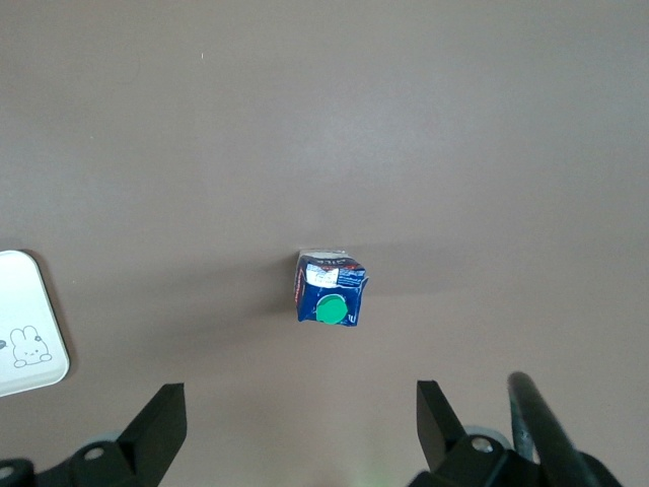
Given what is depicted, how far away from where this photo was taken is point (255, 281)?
0.618 m

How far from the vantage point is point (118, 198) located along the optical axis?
1.937 feet

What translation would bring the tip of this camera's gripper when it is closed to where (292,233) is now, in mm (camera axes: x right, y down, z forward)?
(-43, -77, 446)

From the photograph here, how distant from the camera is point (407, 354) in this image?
0.647m

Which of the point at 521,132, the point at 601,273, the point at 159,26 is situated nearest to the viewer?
the point at 159,26

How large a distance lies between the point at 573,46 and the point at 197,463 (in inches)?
35.29

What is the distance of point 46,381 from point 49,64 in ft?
1.587

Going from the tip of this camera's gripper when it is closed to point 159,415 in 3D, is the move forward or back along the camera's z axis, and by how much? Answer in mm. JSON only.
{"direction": "back", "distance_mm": 38}

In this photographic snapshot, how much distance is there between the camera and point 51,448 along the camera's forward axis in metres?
0.644

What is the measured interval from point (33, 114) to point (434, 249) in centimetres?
63.3

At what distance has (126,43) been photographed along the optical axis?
1.836 feet

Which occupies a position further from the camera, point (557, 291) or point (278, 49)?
point (557, 291)

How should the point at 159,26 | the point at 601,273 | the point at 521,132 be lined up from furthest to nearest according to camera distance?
the point at 601,273 > the point at 521,132 > the point at 159,26

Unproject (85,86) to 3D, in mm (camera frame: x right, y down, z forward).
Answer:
(-352, -231, 566)

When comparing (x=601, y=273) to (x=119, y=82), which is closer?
(x=119, y=82)

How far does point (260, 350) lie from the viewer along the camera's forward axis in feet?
2.083

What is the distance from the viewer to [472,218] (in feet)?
2.026

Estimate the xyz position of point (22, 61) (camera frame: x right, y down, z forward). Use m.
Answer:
(-0.436, -0.263, 0.558)

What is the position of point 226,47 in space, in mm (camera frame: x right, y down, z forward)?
(-146, -287, 566)

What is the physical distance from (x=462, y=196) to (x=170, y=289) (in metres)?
0.480

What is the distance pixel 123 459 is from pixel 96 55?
0.630m

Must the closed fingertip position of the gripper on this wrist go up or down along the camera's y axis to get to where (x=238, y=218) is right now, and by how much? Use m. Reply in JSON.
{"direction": "up", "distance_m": 0.100}

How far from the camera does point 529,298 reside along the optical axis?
0.641 metres

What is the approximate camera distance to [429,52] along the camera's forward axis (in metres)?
0.578

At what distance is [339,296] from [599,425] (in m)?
0.595

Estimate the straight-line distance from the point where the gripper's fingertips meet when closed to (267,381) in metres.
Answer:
0.515

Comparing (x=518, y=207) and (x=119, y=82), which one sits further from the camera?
(x=518, y=207)
